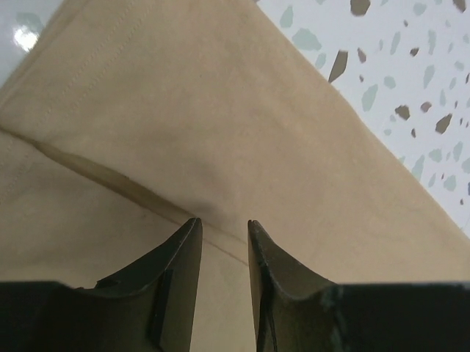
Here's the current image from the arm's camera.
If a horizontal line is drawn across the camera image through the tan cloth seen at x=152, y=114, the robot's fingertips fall below it.
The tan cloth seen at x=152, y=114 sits 0.069 m from the gripper's fingertips.
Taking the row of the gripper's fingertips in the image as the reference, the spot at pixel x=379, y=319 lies below it.
